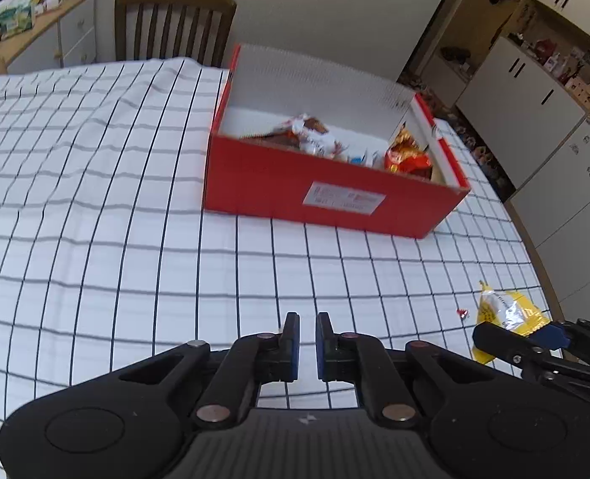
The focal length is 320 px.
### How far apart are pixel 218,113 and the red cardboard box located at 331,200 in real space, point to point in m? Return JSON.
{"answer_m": 0.138}

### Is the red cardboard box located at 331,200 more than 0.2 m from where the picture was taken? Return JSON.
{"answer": true}

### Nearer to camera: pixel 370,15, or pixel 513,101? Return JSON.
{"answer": "pixel 370,15"}

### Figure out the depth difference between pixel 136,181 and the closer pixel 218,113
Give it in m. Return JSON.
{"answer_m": 0.061}

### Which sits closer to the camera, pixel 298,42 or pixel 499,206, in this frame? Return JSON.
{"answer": "pixel 499,206"}

